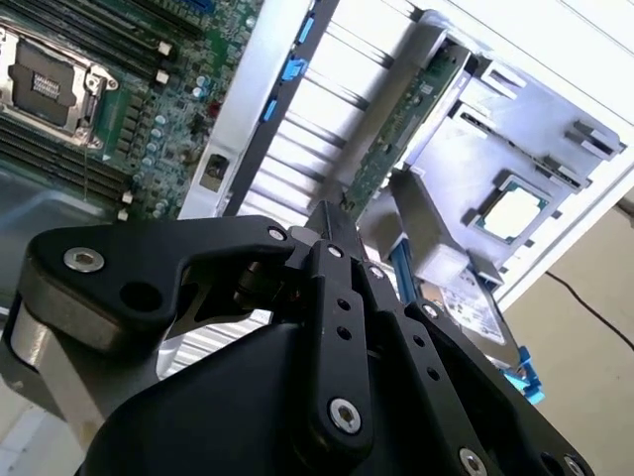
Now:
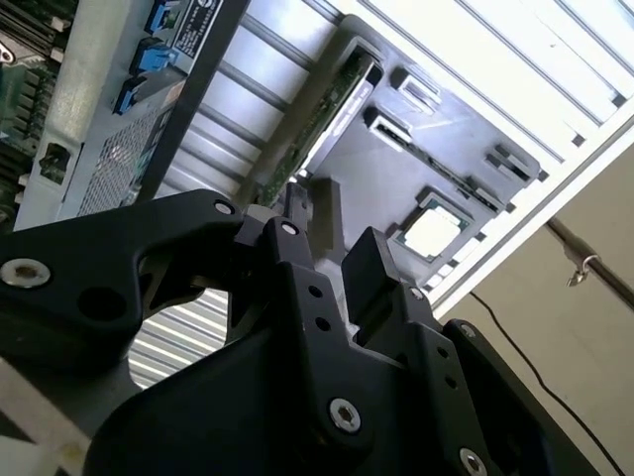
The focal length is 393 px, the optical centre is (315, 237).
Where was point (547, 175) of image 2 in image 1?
[625, 146]
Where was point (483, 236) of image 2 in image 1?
[559, 214]
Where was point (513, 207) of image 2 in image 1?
[590, 183]
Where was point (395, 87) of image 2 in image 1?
[478, 76]
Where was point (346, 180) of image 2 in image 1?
[426, 170]
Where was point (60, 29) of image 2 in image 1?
[166, 52]
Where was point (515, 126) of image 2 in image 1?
[593, 102]
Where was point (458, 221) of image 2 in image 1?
[537, 201]
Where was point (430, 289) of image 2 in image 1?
[505, 270]
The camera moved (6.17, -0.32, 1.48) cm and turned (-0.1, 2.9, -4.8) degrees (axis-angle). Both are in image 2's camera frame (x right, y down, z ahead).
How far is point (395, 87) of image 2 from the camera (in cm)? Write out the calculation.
In image 1: (478, 76)
Lens distortion: small
Corrected for the turn = (478, 76) rotated by (0.1, -2.9, 4.8) degrees = (468, 92)
Parallax in x = 468 - 395 = 73 px
Pixels from centre = 468 - 315 = 153 px
Depth = (focal length * move right - pixels from centre * move ahead) / parallax = (393 * 6.17 - 153 * 1.48) / 73 = (2424.81 - 226.44) / 73 = 2198.37 / 73 = 30.1 cm
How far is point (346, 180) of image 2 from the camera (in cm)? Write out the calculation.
In image 1: (426, 170)
Lens distortion: small
Corrected for the turn = (426, 170) rotated by (0.1, -2.9, 4.8) degrees = (410, 179)
Parallax in x = 410 - 346 = 64 px
Pixels from centre = 410 - 315 = 95 px
Depth = (focal length * move right - pixels from centre * move ahead) / parallax = (393 * 6.17 - 95 * 1.48) / 64 = (2424.81 - 140.6) / 64 = 2284.21 / 64 = 35.7 cm
